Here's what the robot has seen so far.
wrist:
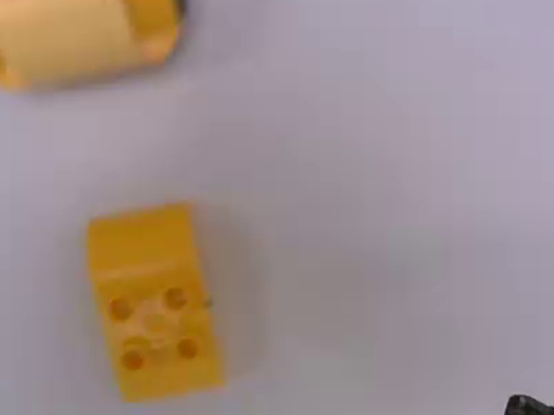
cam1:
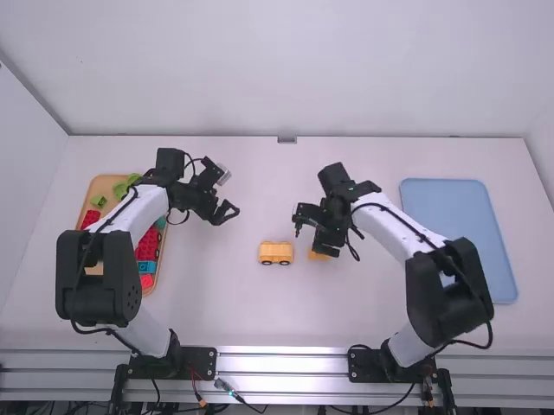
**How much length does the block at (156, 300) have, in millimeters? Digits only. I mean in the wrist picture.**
56

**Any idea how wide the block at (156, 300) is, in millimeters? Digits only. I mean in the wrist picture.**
30

